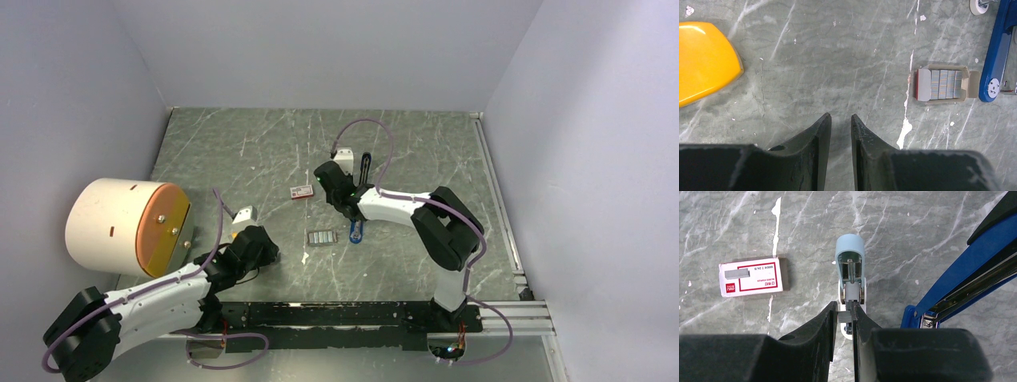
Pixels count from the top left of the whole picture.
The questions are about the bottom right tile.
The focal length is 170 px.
[request] What does the red-and-white staple box near (x=750, y=277) measure across? A rough figure will do.
[reply] Approx. 4 cm.
[request] Measure the straight-line distance from the red-and-white staple box near (x=750, y=277) to the blue stapler near (x=958, y=276). A rough figure will do.
[reply] Approx. 19 cm.
[request] Range to the red-and-white staple box near (x=750, y=277)? A rough figure will do.
[reply] Approx. 18 cm.
[request] If you measured the red-and-white staple box near (x=750, y=277) with a tape, what would you get along its longest side? A rough figure will do.
[reply] Approx. 7 cm.
[request] Tell me how far into the scene the blue stapler near (x=958, y=276) sits, measured from the camera. A rough figure will do.
[reply] Approx. 11 cm.
